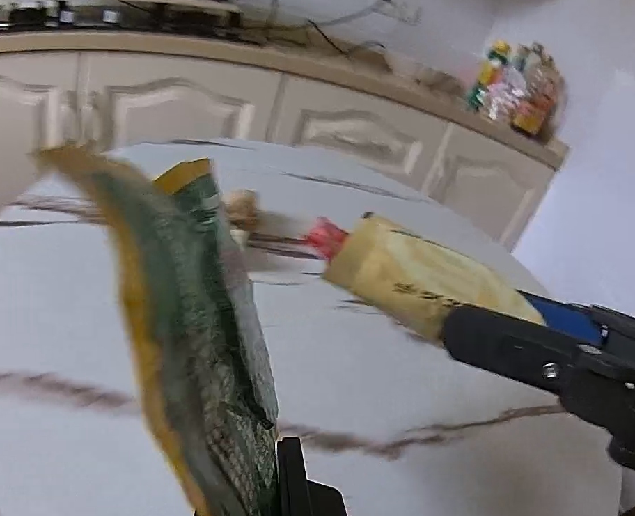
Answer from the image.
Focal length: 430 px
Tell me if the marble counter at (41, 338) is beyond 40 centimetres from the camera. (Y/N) N
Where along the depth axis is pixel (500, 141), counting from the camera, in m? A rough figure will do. 1.21
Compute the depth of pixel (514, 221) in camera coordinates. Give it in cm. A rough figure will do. 139
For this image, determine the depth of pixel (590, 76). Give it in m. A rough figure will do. 1.14
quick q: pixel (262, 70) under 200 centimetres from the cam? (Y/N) Y
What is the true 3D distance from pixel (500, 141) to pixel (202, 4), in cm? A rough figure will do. 87
